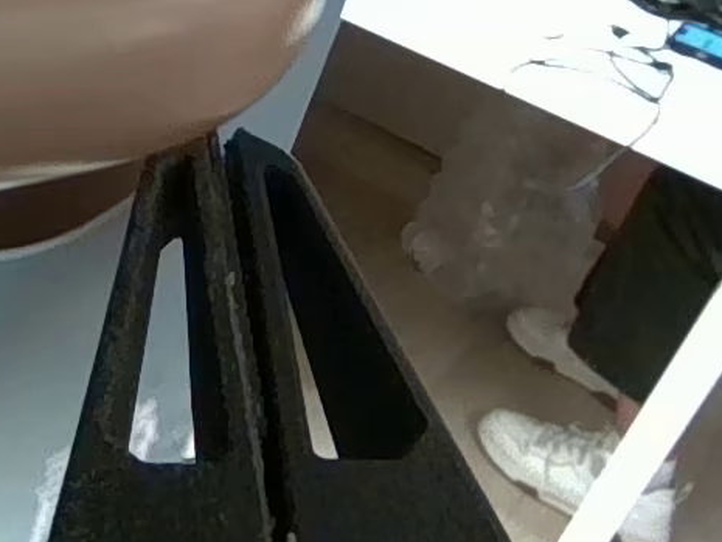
**Question:** How far does the camera sit from the spot at x=701, y=342 (centimetres)? Roughly is fine. Spell it out.
**Answer:** Ninety-six centimetres.

**Question:** Is the spot at x=402, y=236 nearer than 420 centimetres to the camera or not? Yes or no?
**Answer:** Yes.

**Question:** Tell me whether the spot at x=385, y=69 is closer to the camera than the spot at x=561, y=446. Yes or no?
**Answer:** No.

